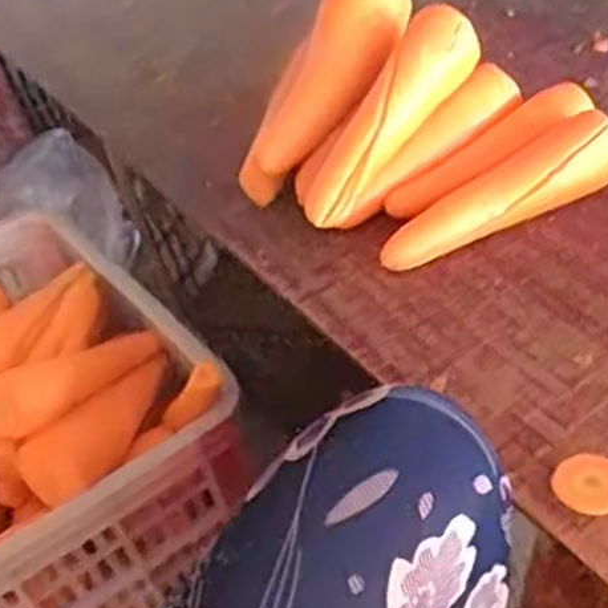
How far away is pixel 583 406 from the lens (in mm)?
530

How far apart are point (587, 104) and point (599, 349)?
21.0cm

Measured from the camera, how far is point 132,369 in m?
0.76

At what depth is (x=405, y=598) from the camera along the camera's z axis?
38.2 centimetres

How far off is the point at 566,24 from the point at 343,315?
0.43 metres

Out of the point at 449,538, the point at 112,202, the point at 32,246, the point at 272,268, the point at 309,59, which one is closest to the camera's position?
the point at 449,538

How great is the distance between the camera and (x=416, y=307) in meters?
0.62

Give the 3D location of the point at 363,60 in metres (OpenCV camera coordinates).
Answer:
(0.049, -0.188, 0.733)

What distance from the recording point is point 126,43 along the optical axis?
3.578ft

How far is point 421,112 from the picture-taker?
0.68 m

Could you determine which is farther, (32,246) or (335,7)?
(32,246)

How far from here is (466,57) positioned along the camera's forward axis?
68.7 centimetres

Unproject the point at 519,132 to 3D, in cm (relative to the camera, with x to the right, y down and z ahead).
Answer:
(16.2, -12.8, 67.5)

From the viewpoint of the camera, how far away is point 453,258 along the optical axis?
640mm

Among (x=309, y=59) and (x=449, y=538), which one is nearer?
(x=449, y=538)

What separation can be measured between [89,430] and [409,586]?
395 millimetres

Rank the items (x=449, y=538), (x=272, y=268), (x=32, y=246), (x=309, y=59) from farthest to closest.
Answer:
1. (x=32, y=246)
2. (x=309, y=59)
3. (x=272, y=268)
4. (x=449, y=538)

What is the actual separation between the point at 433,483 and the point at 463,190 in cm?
30.6

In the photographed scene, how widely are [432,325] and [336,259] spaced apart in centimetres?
9.8

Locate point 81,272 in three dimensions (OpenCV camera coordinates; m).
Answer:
(-0.191, -0.024, 0.839)

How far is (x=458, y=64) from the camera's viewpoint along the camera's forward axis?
0.69m

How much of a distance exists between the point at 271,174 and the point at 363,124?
0.09 meters
